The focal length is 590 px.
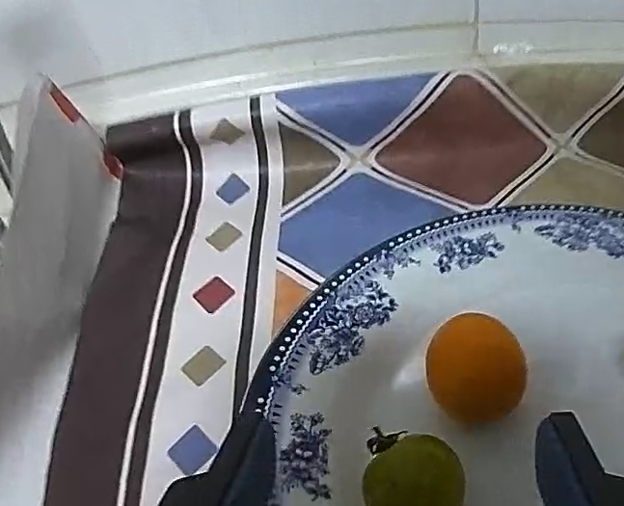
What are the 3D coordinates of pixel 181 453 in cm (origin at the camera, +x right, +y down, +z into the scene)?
(-4.5, 6.6, 18.8)

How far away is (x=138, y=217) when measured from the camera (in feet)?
0.948

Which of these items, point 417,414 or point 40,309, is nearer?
point 417,414

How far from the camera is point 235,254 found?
26.2cm

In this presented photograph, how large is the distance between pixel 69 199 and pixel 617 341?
232mm

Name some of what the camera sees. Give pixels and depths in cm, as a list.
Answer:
- blue-patterned glazed plate [316,391]: 18.8 cm
- round orange fruit [475,367]: 16.5 cm

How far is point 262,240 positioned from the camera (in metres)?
0.266

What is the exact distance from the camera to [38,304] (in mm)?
216

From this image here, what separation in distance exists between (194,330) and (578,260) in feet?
0.508

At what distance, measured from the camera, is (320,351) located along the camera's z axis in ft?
0.654

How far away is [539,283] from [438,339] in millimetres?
64

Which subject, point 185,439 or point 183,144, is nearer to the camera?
point 185,439

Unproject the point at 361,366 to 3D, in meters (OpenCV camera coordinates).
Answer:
(0.016, 0.038, 0.196)

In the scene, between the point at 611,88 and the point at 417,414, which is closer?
the point at 417,414

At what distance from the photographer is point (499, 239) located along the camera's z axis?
9.09 inches

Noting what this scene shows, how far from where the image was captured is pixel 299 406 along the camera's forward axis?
0.183 meters

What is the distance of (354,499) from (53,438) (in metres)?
0.119

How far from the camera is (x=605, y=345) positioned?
0.623ft
